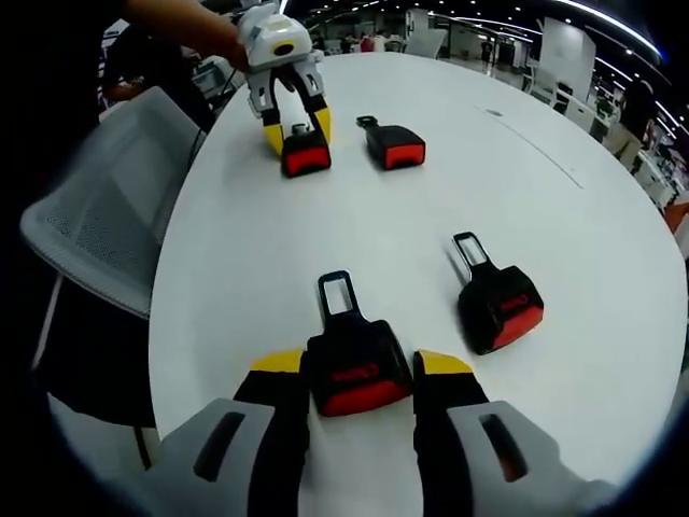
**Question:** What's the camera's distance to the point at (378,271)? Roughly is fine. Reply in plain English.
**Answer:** From where the picture was taken, the point at (378,271) is about 0.16 m away.

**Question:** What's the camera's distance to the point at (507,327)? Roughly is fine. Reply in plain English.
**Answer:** From where the picture was taken, the point at (507,327) is about 0.10 m away.

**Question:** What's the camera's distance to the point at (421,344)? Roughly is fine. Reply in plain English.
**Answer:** From where the picture was taken, the point at (421,344) is about 0.13 m away.

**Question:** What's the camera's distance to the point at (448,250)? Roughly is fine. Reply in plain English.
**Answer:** From where the picture was taken, the point at (448,250) is about 0.16 m away.

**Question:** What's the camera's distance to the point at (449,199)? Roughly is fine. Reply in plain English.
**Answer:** From where the picture was taken, the point at (449,199) is about 0.20 m away.

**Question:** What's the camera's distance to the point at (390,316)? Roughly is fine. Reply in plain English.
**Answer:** From where the picture was taken, the point at (390,316) is about 0.14 m away.

